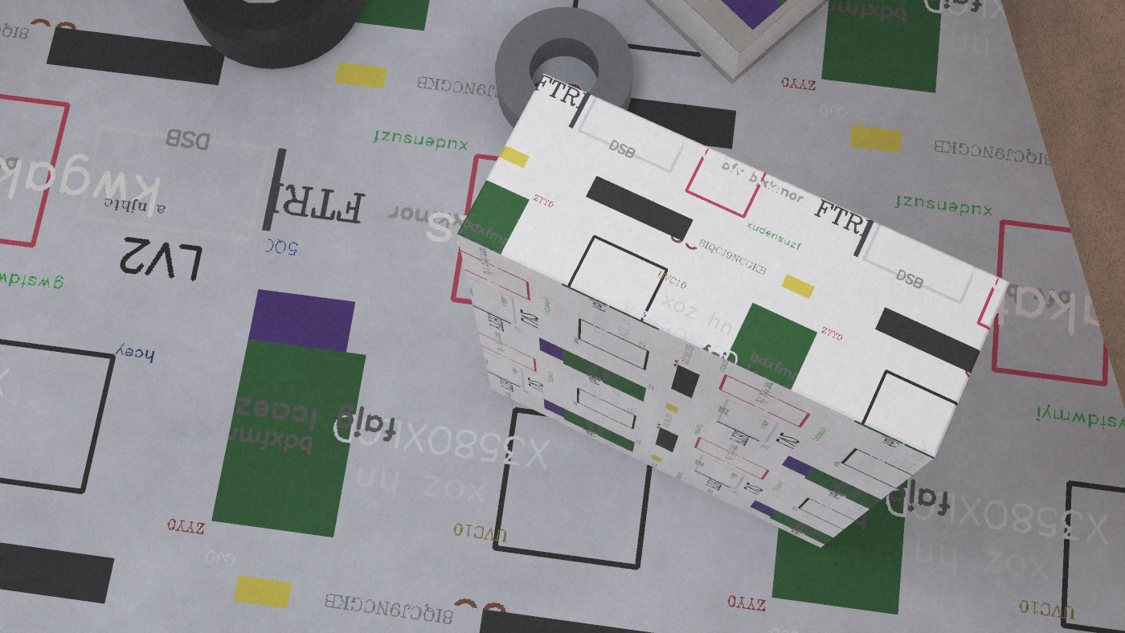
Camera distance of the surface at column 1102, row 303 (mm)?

Maybe 659 millimeters.

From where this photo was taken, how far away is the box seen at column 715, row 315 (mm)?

About 450 millimeters.

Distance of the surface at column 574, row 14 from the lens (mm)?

It's about 689 millimeters away.

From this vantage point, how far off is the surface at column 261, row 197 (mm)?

It's 685 millimeters away.

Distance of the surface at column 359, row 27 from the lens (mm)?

Roughly 709 millimeters from the viewpoint.

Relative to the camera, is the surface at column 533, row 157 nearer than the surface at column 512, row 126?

Yes.

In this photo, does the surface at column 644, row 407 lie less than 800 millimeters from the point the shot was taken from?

Yes.

